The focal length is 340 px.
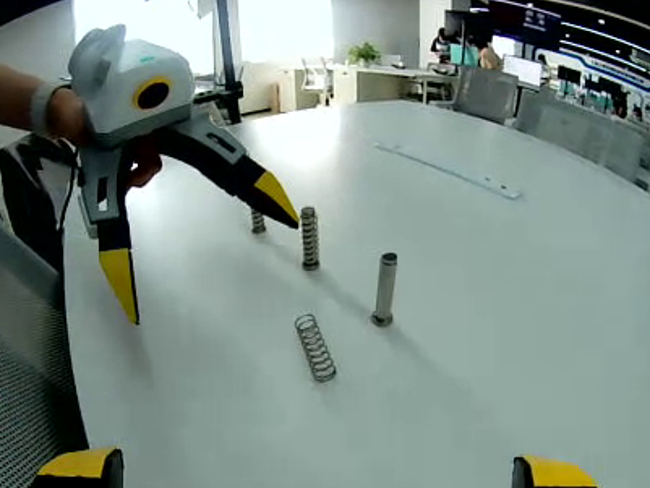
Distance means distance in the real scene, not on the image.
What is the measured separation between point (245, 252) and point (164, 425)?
0.642 ft

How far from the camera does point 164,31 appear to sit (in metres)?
3.22

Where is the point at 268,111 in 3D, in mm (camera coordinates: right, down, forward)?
(-794, -1955, 4707)

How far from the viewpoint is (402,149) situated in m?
0.63

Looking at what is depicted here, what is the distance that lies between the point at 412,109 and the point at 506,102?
1294 millimetres

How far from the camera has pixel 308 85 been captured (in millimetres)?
4450

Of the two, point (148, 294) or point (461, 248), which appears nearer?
point (148, 294)

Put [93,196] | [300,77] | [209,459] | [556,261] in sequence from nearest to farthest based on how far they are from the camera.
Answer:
[209,459] < [93,196] < [556,261] < [300,77]

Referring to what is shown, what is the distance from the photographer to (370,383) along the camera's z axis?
0.21m

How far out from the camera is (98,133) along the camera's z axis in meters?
0.18

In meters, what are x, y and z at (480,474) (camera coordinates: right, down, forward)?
(0.092, 0.127, 0.149)

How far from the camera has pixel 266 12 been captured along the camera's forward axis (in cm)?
391.7

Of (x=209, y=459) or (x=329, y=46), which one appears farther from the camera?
(x=329, y=46)

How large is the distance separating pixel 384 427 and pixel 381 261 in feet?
0.35

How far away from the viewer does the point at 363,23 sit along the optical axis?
455.5cm

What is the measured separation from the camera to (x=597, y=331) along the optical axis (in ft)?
0.77

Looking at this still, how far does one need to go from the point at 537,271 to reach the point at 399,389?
0.21 m

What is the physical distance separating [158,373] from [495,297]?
0.929 ft

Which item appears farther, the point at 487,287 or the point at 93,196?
the point at 487,287

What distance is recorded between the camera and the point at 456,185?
0.49 meters

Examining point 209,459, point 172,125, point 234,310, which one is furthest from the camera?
point 234,310

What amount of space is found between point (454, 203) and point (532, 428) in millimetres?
319

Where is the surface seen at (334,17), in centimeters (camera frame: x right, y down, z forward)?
(18.3, -341.7, 433.2)
